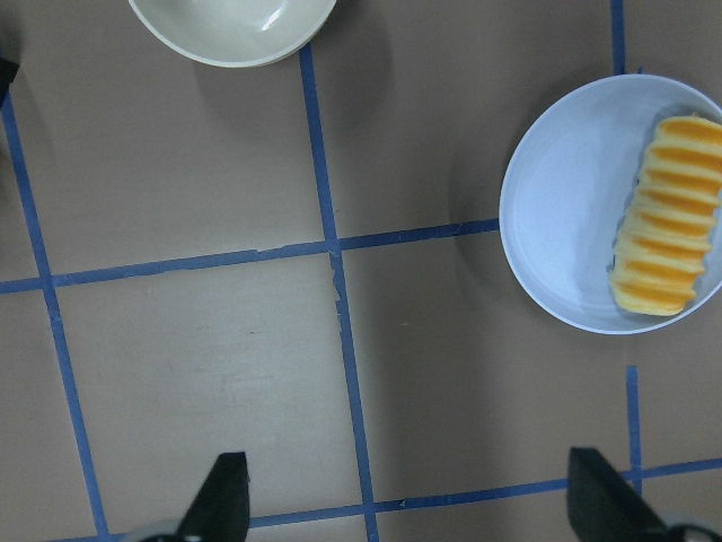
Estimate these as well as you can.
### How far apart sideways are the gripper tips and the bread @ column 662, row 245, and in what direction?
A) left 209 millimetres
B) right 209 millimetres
B

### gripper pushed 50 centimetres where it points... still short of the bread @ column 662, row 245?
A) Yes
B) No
B

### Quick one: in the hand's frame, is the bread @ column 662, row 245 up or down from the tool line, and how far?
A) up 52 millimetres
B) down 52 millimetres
A

